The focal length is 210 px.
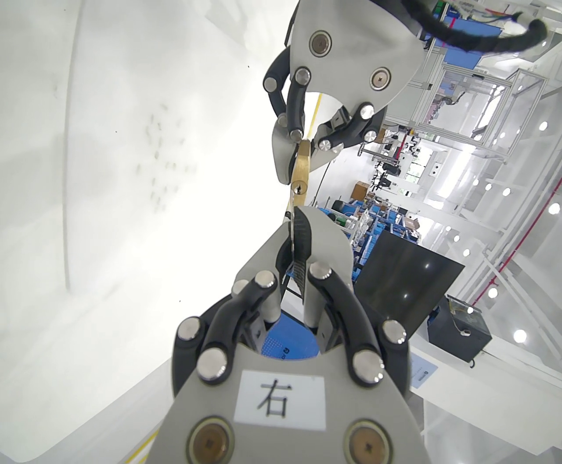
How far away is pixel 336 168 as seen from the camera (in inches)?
142.60

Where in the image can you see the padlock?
[300,168]

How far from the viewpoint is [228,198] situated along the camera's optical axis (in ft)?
1.177

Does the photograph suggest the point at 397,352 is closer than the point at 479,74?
Yes

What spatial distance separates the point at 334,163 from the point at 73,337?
139.72 inches

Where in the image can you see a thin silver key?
(292, 216)

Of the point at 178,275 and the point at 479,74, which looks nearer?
the point at 178,275

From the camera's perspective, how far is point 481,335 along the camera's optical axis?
2.713 m

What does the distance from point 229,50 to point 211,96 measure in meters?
0.058

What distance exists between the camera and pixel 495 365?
3.050m

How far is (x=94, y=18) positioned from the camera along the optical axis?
132 mm

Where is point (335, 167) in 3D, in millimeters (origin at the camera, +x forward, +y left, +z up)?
(3555, -845, 942)

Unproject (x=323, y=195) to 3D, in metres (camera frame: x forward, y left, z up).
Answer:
(3.708, -0.664, 0.476)

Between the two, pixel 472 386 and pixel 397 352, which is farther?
pixel 472 386

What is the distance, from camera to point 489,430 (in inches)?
107.57

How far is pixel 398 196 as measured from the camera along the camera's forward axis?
21.286 feet

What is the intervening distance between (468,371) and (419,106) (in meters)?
3.782

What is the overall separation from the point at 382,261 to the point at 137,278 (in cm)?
225.0

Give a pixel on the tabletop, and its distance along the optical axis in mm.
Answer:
(159, 145), 221 mm

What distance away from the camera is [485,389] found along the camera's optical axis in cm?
267.2
